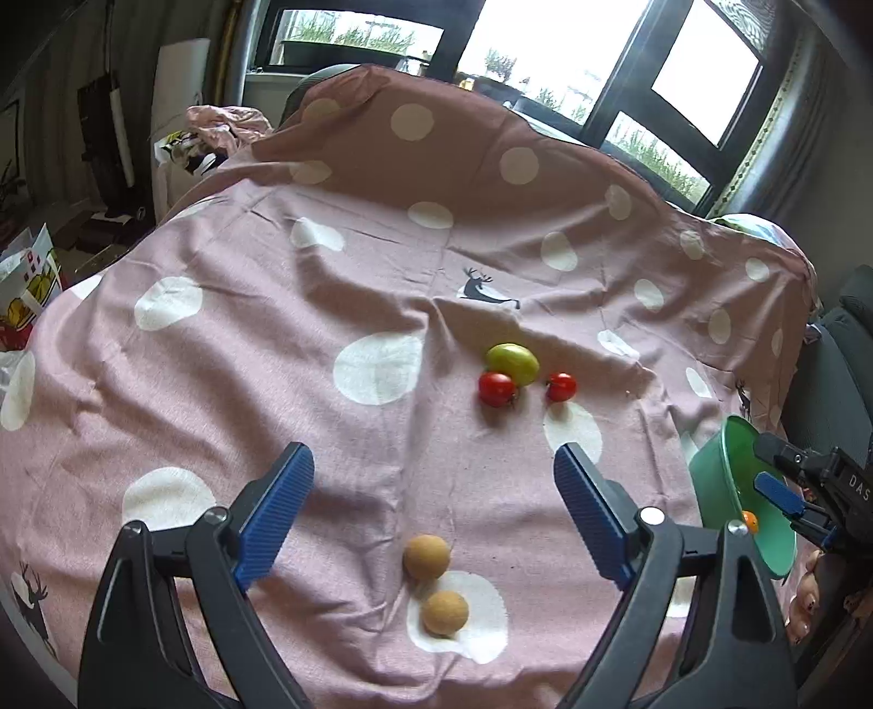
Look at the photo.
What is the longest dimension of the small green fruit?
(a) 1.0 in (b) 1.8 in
(b) 1.8 in

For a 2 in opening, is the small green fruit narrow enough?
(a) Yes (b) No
(a) Yes

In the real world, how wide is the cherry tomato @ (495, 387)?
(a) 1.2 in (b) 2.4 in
(a) 1.2 in

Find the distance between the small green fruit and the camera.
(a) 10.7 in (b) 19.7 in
(a) 10.7 in

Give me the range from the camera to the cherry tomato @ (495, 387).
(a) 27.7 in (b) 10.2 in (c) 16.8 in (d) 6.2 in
(b) 10.2 in

